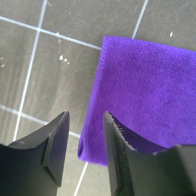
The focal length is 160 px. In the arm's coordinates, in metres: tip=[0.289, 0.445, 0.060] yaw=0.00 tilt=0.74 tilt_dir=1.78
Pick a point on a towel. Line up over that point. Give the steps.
Towel: at (161, 89)
Where the gripper would land: (89, 111)
Offset right in the image ≈ 0.072 m
Offset up in the image ≈ 0.025 m
Image right, in the arm's axes = (cos(yaw), sin(yaw)) = (cos(0.00), sin(0.00)) = (1.000, 0.000)
Image up, in the arm's axes = (-sin(yaw), cos(yaw)) = (0.000, 1.000)
Move = offset right × image right + offset up × image up = 0.072 × (1.000, 0.000) + 0.025 × (0.000, 1.000) = (0.072, 0.025) m
New position = tip + move = (0.289, 0.445) + (0.072, 0.025) = (0.361, 0.470) m
Length of the move = √(0.072² + 0.025²) = 0.076 m
Lined up before moving (within 0.02 m)? 0.076 ≥ 0.02, so no
